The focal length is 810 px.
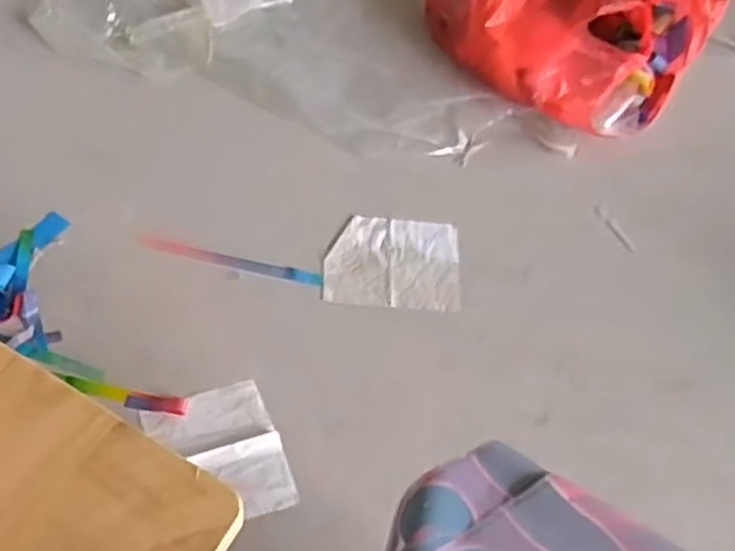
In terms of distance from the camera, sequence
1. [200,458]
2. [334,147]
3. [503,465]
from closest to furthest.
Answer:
[503,465] → [200,458] → [334,147]

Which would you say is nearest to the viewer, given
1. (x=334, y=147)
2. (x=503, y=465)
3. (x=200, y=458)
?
(x=503, y=465)

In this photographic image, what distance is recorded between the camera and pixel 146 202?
1155 millimetres

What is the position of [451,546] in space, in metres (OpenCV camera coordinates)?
(0.056, 0.185, 0.560)

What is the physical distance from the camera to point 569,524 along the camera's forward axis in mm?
586

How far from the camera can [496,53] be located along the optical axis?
4.609 feet

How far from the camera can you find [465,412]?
1.067 m

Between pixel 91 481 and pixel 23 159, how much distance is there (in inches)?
33.94

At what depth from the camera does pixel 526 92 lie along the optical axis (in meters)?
1.370

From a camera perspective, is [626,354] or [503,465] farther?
[626,354]

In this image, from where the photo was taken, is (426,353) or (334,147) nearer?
(426,353)

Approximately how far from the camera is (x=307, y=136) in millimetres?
1287

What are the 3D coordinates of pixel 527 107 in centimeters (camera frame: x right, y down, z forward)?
(24.9, -26.6, 138.8)

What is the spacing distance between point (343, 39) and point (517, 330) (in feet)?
1.992

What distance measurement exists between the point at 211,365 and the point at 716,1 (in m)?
0.977

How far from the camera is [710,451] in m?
1.109

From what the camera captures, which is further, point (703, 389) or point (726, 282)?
point (726, 282)

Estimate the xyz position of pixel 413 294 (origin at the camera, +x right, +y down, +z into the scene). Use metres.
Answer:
(0.061, 0.028, 1.165)

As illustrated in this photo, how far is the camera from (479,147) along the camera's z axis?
1.349 meters

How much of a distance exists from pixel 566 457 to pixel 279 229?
49.0 centimetres

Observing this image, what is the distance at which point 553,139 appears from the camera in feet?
4.481

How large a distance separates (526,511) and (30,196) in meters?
0.868

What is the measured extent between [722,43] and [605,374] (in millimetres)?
762
